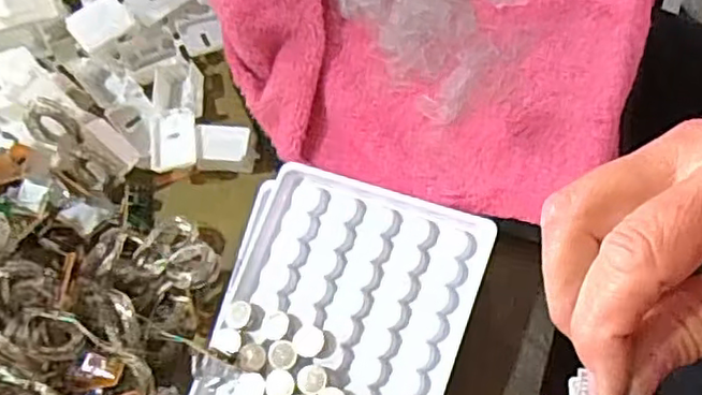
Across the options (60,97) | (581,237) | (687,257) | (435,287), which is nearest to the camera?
(687,257)

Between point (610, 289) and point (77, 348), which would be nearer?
point (610, 289)

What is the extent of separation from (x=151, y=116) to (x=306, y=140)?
0.234 ft

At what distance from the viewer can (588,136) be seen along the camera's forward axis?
30.2 centimetres

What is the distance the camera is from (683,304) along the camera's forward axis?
0.643 ft

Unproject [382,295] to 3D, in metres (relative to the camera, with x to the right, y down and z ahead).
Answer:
(0.013, 0.039, 0.279)

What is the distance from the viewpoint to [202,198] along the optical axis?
0.335 metres

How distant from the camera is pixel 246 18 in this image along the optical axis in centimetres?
32.6

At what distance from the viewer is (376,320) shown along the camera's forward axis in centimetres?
27.6

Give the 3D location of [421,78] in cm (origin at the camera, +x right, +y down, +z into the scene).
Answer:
(3.4, -5.5, 32.7)

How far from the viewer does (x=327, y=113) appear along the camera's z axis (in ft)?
1.080

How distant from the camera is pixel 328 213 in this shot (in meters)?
0.293

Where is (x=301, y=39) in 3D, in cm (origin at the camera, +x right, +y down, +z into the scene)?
(-2.0, -7.1, 33.3)

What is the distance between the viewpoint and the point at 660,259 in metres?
0.177

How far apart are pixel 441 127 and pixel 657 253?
153mm

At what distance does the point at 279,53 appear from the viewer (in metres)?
0.333

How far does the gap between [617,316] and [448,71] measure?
173mm

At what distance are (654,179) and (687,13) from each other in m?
0.997

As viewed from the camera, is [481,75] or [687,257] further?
[481,75]

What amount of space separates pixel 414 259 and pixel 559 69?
11.7cm

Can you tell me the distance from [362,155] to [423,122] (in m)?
0.031

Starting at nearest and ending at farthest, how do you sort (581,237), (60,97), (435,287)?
(581,237)
(435,287)
(60,97)
